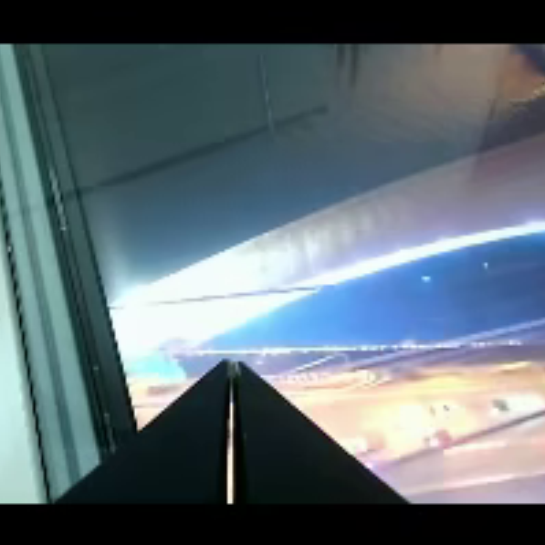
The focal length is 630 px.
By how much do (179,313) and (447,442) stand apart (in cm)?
21.3

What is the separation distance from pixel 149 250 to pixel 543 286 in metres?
0.301

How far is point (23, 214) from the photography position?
54.8 cm

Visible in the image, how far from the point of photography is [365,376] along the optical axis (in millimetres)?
435

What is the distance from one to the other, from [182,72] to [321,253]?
10.72 inches

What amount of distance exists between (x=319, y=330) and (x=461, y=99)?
261 millimetres

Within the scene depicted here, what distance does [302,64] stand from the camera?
62.9cm

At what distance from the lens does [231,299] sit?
0.481 meters

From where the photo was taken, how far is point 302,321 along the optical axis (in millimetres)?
464

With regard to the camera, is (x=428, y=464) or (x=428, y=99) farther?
(x=428, y=99)

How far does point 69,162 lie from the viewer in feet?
1.931

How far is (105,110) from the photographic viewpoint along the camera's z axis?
0.622 meters

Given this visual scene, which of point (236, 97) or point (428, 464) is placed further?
point (236, 97)

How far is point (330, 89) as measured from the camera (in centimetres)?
60.5

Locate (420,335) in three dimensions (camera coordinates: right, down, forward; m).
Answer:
(0.104, 0.045, 0.448)

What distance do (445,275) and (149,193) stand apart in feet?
0.853

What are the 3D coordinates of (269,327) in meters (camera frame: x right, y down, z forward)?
(-0.002, 0.041, 0.464)

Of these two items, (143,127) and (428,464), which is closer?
(428,464)

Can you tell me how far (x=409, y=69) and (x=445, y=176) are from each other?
0.134 meters

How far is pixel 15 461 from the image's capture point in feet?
1.381

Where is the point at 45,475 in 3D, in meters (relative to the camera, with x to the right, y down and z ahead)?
(-0.153, 0.136, 0.407)
